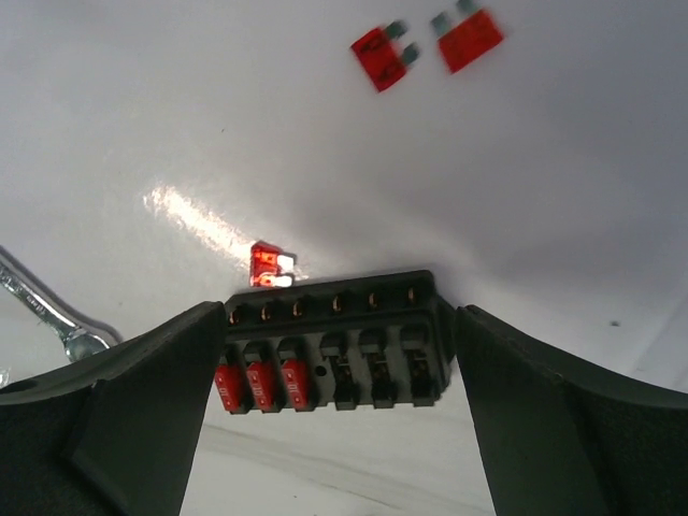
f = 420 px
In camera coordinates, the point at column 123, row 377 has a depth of 8 centimeters.
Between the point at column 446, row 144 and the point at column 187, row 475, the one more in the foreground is the point at column 187, row 475.
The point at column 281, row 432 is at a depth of 22 centimeters.
